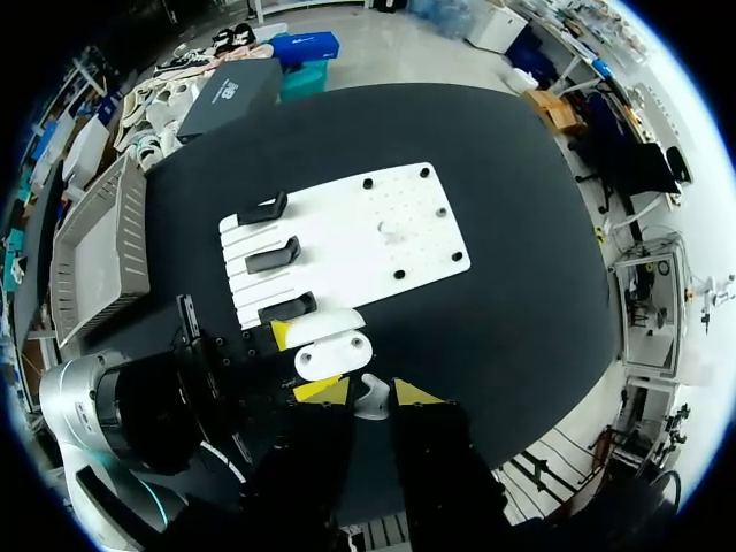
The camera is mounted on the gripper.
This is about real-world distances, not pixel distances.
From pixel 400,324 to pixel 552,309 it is 269 millimeters.
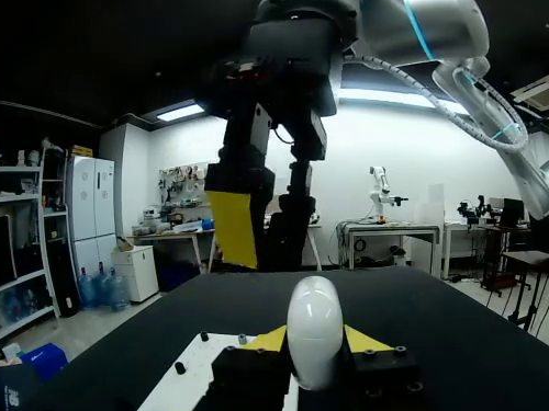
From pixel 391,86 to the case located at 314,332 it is 3295 millimeters.
